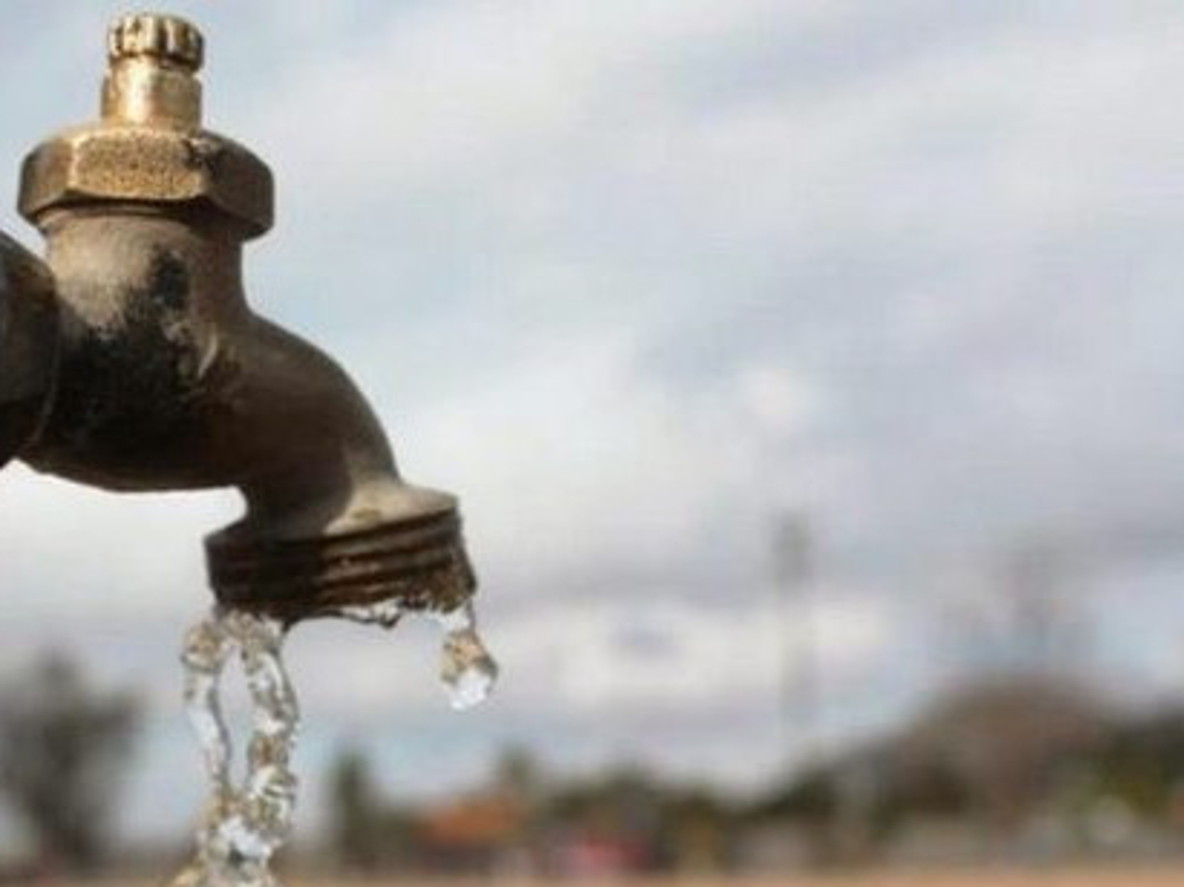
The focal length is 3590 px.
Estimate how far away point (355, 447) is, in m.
0.405
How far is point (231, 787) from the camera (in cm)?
42.7
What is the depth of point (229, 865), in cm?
42.9
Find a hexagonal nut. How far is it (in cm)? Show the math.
Location: (148, 174)
Endpoints: (27, 165), (272, 179)
Span in the image = √((272 − 27)² + (179 − 165)²) = 245 px
Physical span ≈ 2.6 cm
Distance = focal length × physical span ÷ span in the image = 3590 × 2.6 ÷ 245 = 38.1 cm
